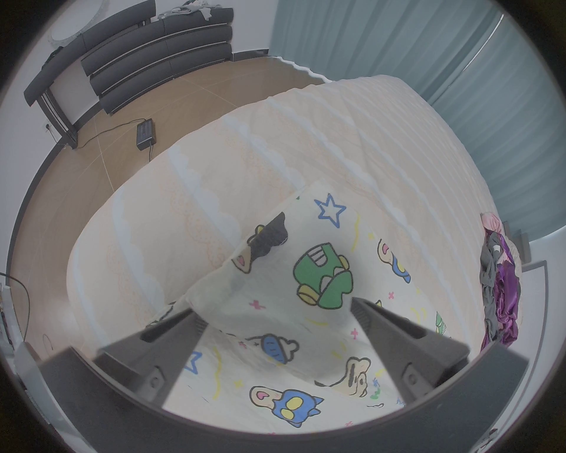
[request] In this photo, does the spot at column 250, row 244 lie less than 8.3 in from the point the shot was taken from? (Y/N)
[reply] Y
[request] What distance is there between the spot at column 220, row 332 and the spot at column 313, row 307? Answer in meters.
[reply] Straight line: 0.07 m.
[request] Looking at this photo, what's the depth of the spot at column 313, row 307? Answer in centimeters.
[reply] About 10 cm.
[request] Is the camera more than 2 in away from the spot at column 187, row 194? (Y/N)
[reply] Y
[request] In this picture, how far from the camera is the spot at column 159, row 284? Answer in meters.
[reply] Somewhere near 0.09 m.
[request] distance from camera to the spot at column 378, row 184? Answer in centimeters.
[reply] It's roughly 16 cm from the lens.
